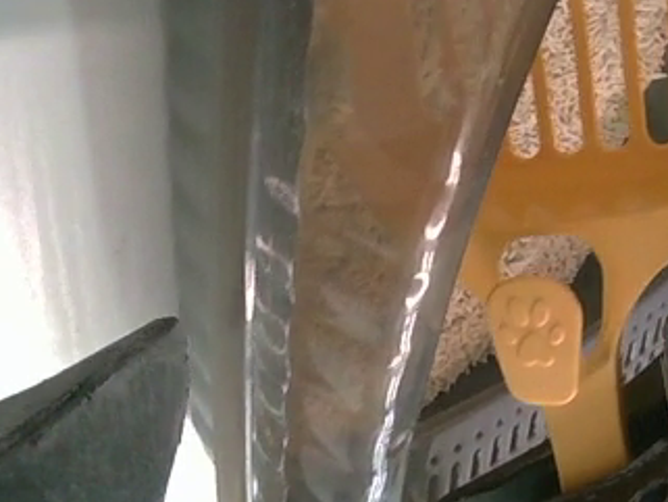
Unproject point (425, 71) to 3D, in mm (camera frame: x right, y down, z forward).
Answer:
(14, -28, 124)

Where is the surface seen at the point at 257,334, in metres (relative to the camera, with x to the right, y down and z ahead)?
(-0.015, 0.016, 0.163)

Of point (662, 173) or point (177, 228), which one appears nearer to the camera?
point (662, 173)

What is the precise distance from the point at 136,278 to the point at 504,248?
95 mm

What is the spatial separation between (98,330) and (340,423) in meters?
0.074

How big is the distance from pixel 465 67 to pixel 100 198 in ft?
0.334

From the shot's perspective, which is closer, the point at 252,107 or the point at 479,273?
the point at 252,107

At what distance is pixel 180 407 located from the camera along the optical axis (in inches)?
5.91

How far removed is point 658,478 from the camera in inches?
6.73

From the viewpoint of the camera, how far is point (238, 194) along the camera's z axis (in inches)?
5.95

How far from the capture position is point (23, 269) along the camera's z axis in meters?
0.188

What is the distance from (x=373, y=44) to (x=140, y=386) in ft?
0.211

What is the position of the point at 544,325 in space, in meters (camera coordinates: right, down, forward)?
(0.044, 0.016, 0.167)

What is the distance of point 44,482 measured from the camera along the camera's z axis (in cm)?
10.0

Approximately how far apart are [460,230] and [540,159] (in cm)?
4.0

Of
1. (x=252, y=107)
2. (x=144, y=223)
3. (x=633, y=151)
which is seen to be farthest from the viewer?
(x=144, y=223)

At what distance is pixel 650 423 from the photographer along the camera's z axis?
0.612ft

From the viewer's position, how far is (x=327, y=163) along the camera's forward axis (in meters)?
0.137

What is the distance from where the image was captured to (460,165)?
0.427 feet

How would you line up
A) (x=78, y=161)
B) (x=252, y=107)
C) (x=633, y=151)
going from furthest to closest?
(x=78, y=161), (x=633, y=151), (x=252, y=107)

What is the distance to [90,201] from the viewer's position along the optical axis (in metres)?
0.190

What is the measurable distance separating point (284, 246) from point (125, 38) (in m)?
0.062

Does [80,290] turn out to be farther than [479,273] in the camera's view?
Yes
